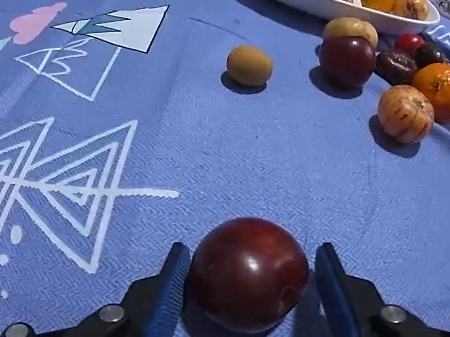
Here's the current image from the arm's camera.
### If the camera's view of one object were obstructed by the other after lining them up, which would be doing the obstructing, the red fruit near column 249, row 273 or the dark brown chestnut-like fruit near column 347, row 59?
the red fruit

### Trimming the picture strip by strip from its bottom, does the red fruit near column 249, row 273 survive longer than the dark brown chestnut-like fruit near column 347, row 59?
no

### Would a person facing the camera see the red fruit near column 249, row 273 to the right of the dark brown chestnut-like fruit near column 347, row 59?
yes

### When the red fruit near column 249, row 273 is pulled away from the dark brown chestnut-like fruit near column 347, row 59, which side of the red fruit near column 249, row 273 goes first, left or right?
left

